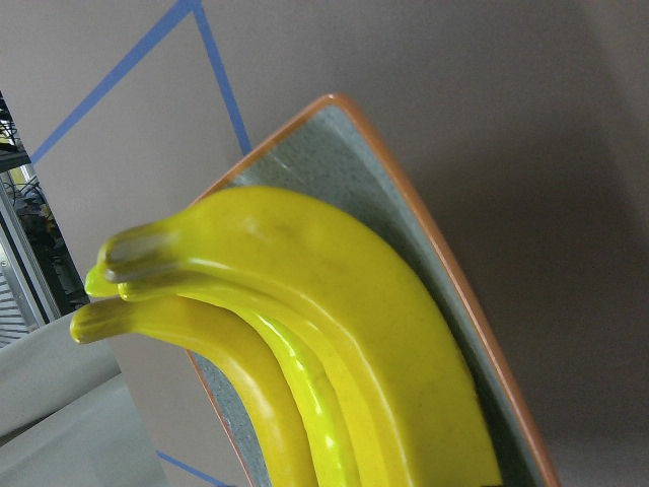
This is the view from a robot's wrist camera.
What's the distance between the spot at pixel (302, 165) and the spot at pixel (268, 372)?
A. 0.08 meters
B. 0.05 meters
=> A
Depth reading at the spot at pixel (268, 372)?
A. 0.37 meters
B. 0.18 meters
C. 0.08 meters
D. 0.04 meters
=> B
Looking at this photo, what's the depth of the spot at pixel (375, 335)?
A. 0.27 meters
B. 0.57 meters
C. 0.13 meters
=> C
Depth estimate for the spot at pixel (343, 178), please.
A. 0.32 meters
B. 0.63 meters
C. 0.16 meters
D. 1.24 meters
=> C
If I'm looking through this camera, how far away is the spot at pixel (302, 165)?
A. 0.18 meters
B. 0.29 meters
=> A
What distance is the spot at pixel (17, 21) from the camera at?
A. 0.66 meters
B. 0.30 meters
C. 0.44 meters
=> C
